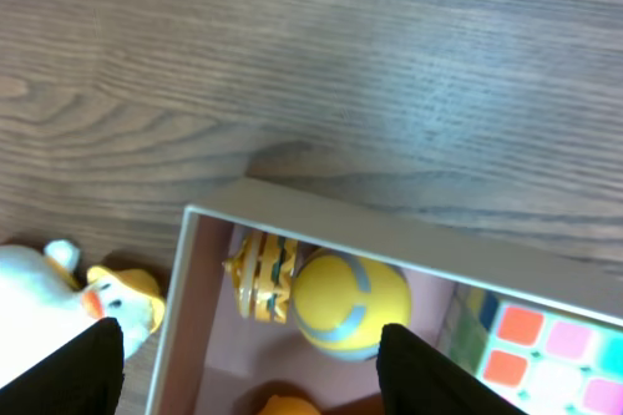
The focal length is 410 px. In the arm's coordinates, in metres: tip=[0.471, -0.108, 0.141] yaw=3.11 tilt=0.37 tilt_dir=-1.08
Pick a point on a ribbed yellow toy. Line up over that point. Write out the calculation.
Ribbed yellow toy: pixel (349, 294)
Spot straight below the gripper: (292, 236)
Error right in the picture: about 0.027 m
Error up in the picture: about -0.022 m
Picture right, in the arm's axes = (cos(yaw), sin(yaw)) = (cos(3.11), sin(3.11)) = (-1.000, 0.032)
Picture up, in the arm's axes = (-sin(yaw), cos(yaw)) = (-0.032, -1.000)
Move = error right * picture right + error up * picture up = 0.027 * (-1.000, 0.032) + (-0.022) * (-0.032, -1.000) = (-0.026, 0.023) m
Target = tip + move = (0.471, -0.108) + (-0.026, 0.023) = (0.445, -0.085) m
Length of the move = sqrt((-0.026)^2 + 0.023^2) = 0.035 m
Lined up to begin with (within 0.02 m)? 0.035 >= 0.02, so no
